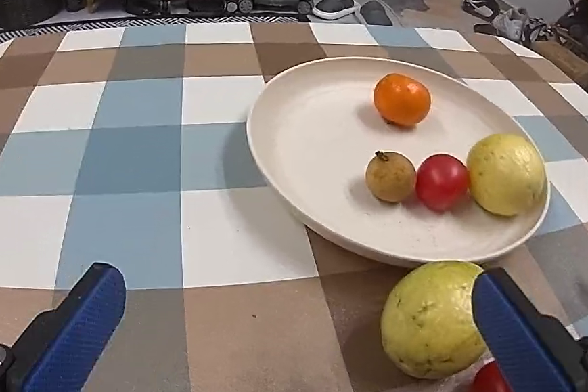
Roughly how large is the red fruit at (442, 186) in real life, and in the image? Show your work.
Real size ~ 3.8 cm
Edge pixels: (442, 154), (442, 212)
Apparent size = 212 - 154 = 58 px
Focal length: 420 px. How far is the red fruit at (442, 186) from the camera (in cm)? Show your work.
Distance from the camera = focal length * real size / apparent size = 420 * 3.8 / 58 = 27.5 cm
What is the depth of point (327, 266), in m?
0.229
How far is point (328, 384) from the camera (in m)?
0.173
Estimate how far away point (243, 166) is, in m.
0.287
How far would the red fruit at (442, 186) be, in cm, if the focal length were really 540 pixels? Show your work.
Distance from the camera = focal length * real size / apparent size = 540 * 3.8 / 58 = 35.4 cm
